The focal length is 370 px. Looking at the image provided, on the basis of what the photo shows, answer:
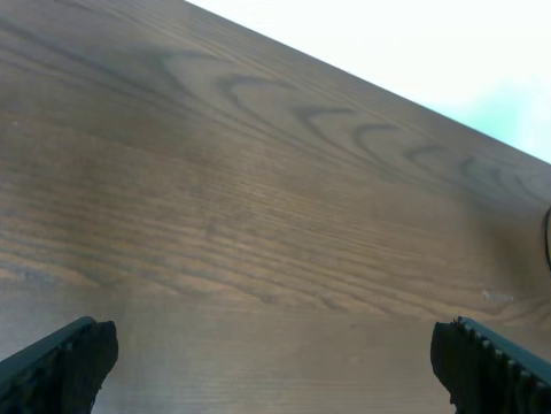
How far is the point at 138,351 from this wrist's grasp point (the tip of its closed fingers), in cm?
28.8

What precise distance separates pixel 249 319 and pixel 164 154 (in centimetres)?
19.6

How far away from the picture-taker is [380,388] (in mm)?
450

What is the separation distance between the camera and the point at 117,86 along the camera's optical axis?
1.280 feet

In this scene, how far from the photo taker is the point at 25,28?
36.1cm

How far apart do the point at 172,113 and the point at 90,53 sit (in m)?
0.100

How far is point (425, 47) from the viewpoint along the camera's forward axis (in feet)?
1.687

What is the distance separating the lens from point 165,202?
38.3 cm

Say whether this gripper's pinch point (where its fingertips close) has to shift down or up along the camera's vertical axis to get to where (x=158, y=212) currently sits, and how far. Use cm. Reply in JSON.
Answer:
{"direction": "up", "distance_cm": 2.9}

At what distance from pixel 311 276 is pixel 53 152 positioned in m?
0.299

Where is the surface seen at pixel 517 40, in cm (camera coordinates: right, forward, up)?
(32.3, 49.3, 22.2)

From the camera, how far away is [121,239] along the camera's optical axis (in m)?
0.354

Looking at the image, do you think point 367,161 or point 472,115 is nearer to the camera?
point 367,161

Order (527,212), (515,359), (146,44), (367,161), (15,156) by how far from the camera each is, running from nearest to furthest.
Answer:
1. (515,359)
2. (15,156)
3. (146,44)
4. (367,161)
5. (527,212)

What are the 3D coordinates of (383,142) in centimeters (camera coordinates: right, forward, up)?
(16.5, 56.8, 9.9)

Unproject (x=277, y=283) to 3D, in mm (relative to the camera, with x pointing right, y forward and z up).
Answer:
(2, 421, -86)

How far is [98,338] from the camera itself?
97 mm

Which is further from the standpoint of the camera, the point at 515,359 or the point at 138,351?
the point at 138,351

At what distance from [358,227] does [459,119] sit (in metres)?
0.339

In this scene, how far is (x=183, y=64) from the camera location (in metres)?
0.435

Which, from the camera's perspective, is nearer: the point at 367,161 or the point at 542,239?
the point at 367,161

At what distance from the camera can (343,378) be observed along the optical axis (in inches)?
16.90

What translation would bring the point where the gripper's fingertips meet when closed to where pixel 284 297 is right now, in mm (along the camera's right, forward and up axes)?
(10, 325, -68)

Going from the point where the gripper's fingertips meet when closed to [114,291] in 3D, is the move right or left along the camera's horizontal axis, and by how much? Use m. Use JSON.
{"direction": "left", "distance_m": 0.147}

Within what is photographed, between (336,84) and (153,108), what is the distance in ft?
0.909

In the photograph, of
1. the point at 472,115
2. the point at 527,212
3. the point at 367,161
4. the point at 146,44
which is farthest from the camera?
the point at 527,212
